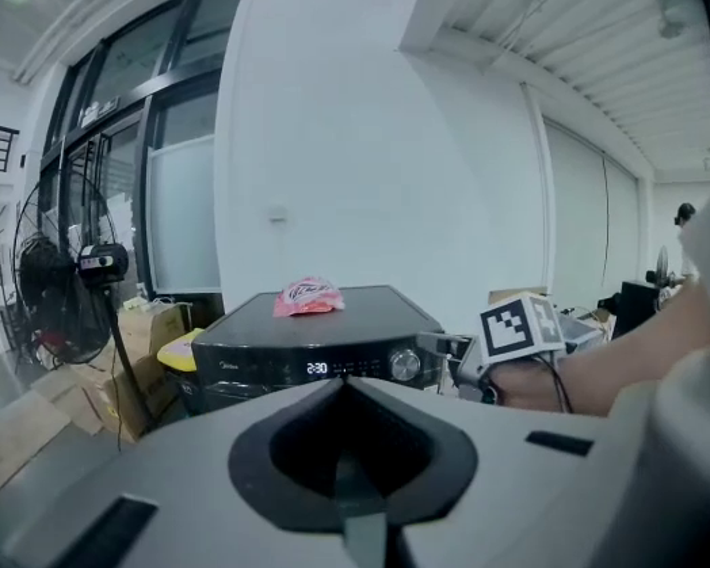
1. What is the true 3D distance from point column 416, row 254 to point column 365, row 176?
528 millimetres
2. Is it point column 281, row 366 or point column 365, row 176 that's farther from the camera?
Point column 365, row 176
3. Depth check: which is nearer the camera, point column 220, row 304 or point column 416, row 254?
Point column 416, row 254
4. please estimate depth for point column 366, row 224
1103 millimetres
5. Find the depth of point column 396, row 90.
944 millimetres
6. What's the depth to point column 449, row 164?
1079 millimetres
